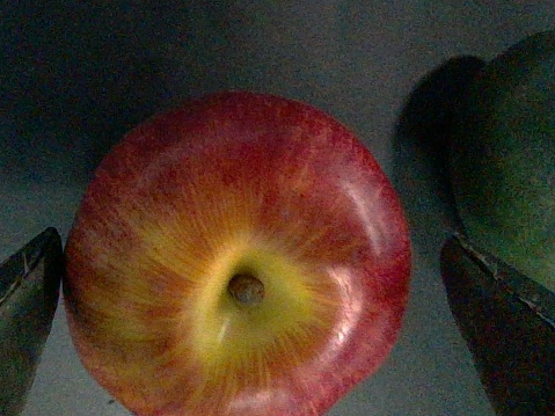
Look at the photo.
hand-frame displacement to the dark green round fruit @ (520, 152):
Right 7.4 centimeters, then up 0.7 centimeters, then forward 2.9 centimeters.
fingertip-to-red apple @ (236, 256) distance:
1.3 centimeters.
